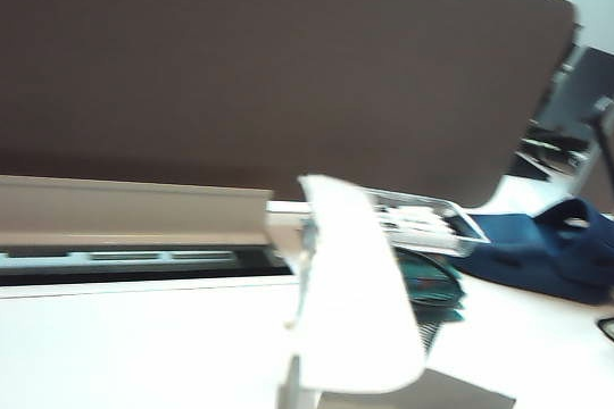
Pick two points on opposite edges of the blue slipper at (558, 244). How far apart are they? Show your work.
True size ≈ 13.8 cm
Opposite edges: (548, 294), (569, 198)
Apparent size = √((569 - 548)² + (294 - 198)²) = 98 px
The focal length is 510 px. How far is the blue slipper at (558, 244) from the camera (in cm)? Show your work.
Depth = focal length · true size / apparent size = 510 · 13.8 / 98 = 71.8 cm
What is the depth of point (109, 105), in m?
0.51
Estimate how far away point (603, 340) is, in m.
0.64
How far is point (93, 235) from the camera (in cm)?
53.7
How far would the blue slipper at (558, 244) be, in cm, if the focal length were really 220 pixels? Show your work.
Depth = focal length · true size / apparent size = 220 · 13.8 / 98 = 31.0 cm
